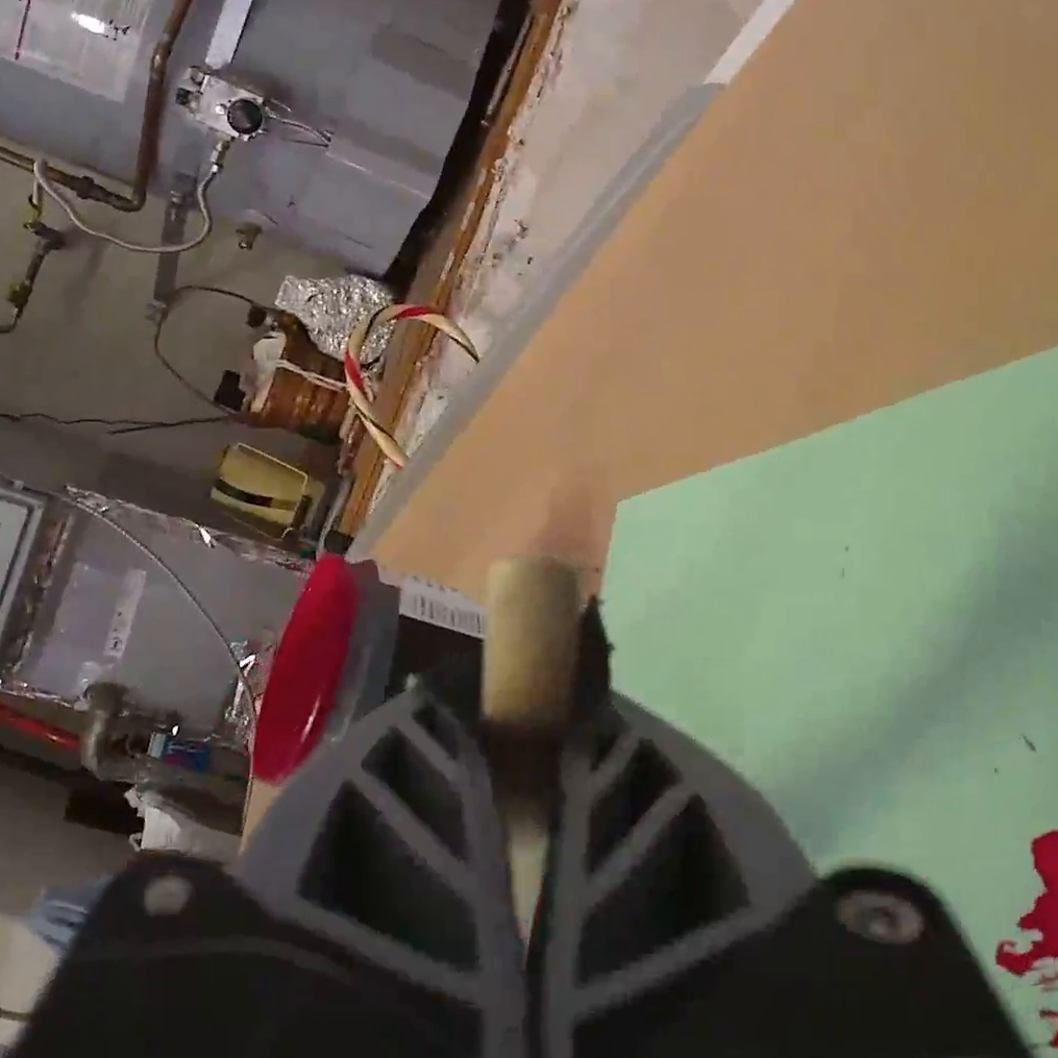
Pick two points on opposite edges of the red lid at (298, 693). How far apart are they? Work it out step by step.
True size ≈ 6.6 cm
Endpoints: (272, 782), (340, 558)
Size in pixels = √((340 - 272)² + (782 - 558)²) = 234 px
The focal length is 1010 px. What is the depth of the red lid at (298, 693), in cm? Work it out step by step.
Depth = focal length · true size / size in pixels = 1010 · 6.6 / 234 = 28.5 cm
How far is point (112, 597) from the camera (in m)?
1.65
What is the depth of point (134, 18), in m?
1.55
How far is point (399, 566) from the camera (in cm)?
52.0
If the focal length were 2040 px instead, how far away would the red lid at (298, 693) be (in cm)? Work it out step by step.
Depth = focal length · true size / size in pixels = 2040 · 6.6 / 234 = 57.5 cm
